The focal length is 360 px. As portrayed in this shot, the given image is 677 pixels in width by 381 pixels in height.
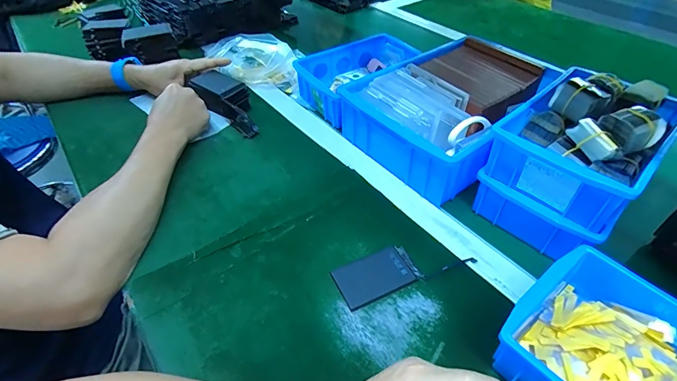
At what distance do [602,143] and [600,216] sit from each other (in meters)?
0.067

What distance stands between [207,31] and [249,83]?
22.6 cm

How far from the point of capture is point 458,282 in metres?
0.372

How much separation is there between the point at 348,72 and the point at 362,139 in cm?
20.6

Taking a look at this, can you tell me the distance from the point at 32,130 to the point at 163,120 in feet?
3.211

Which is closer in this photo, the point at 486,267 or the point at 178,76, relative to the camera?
the point at 486,267

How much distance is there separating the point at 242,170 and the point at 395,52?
0.343 meters

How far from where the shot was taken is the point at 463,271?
380 mm

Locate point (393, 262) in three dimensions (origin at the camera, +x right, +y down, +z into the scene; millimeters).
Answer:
(59, 77, 389)

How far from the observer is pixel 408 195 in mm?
462

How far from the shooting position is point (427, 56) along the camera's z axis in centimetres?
56.5

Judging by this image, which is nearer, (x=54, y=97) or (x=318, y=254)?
(x=318, y=254)

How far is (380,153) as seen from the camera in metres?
0.503

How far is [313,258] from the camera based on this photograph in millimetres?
394

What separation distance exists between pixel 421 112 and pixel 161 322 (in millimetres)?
375

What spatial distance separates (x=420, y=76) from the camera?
525mm

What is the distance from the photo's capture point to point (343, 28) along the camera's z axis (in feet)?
5.635

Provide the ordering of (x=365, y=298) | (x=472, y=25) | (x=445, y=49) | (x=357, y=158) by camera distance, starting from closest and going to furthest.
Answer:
(x=365, y=298), (x=357, y=158), (x=445, y=49), (x=472, y=25)

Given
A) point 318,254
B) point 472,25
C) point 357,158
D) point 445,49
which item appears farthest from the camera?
point 472,25

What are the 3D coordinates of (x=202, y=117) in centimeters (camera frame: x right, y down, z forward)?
(-19.5, -10.5, 52.3)

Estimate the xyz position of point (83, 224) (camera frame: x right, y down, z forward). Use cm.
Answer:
(-24.8, 3.3, 35.4)

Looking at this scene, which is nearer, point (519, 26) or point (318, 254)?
point (318, 254)

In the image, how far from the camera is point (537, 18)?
905mm
